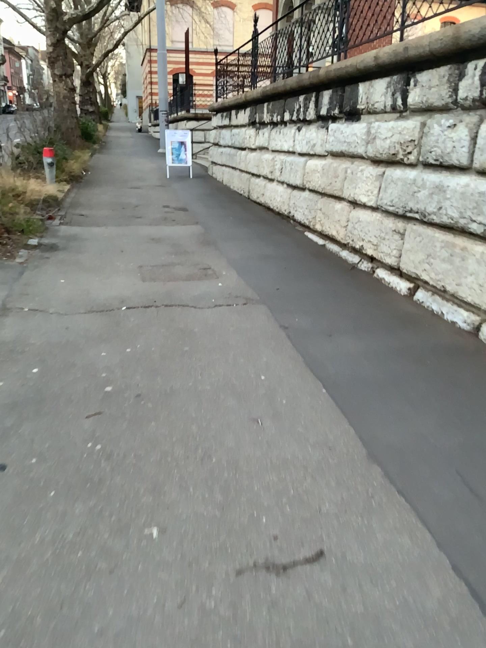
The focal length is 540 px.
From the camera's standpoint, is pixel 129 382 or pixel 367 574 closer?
pixel 367 574

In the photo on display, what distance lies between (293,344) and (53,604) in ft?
7.53

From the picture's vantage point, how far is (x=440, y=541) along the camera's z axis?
1.97 m

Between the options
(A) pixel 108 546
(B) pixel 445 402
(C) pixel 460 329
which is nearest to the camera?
(A) pixel 108 546

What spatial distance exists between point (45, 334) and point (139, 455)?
1604mm

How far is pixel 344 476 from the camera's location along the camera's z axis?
2.32 m

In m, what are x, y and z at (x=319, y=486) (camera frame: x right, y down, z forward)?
(0.32, 0.71, 2.26)

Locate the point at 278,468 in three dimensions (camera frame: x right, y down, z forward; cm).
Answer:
(16, 66, 237)

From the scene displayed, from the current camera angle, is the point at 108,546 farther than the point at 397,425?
No

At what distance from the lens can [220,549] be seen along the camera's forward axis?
1914 mm

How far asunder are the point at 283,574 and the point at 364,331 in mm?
2322

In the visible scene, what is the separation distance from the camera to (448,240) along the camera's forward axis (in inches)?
165

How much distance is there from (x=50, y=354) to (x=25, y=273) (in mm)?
1766

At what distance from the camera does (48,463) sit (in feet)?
7.77

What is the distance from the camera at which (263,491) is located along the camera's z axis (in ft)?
7.29

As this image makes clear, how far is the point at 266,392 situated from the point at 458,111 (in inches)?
108

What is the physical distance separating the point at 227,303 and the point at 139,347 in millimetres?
1007

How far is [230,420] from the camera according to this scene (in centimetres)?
275

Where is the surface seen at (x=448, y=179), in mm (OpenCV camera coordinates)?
(1604, -1068, 4203)

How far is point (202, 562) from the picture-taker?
186 cm

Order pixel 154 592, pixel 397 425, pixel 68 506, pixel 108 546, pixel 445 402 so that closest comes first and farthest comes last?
pixel 154 592 → pixel 108 546 → pixel 68 506 → pixel 397 425 → pixel 445 402

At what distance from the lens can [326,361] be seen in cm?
341

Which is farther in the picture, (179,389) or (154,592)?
(179,389)
